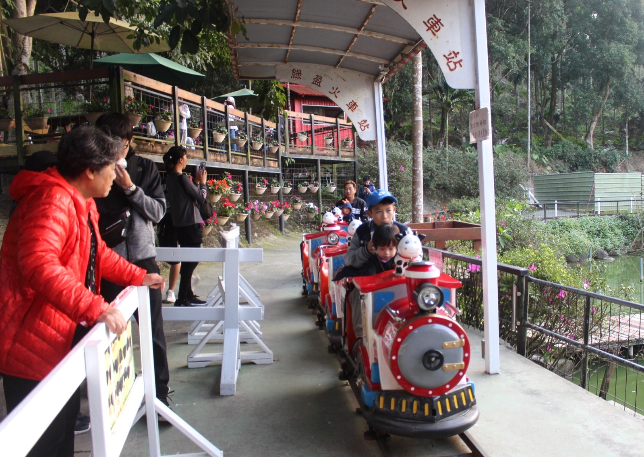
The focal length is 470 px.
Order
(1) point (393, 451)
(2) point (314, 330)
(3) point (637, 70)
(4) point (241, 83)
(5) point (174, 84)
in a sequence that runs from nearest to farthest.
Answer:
1. (1) point (393, 451)
2. (2) point (314, 330)
3. (5) point (174, 84)
4. (4) point (241, 83)
5. (3) point (637, 70)

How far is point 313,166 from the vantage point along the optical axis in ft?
61.0

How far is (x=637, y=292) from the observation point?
1217 cm

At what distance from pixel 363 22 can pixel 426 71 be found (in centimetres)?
2848

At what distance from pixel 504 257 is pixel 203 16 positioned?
568 cm

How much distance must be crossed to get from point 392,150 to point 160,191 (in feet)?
66.4

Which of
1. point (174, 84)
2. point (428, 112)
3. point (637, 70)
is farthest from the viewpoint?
point (637, 70)

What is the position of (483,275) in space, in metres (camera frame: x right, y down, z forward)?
(1.39, 0.40, 4.05)

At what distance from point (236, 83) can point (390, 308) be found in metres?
18.9

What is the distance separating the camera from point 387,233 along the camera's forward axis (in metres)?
3.24

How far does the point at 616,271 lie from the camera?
644 inches

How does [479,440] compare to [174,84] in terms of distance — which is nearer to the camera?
[479,440]

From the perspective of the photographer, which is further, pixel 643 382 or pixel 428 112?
pixel 428 112

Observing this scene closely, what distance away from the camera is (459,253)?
7832 millimetres

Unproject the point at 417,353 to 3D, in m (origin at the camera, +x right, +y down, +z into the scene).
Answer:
(0.53, 0.69, 2.61)

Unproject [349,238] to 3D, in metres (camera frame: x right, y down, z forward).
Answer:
(0.32, 0.12, 5.43)

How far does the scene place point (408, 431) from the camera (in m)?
2.62

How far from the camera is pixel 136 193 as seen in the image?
3.04m

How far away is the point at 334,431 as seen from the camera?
3178mm

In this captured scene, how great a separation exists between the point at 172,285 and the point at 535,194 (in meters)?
28.2

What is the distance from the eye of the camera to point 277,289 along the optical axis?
7.77 meters

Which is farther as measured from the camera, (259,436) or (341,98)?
(341,98)

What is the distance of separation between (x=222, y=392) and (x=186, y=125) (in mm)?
7067
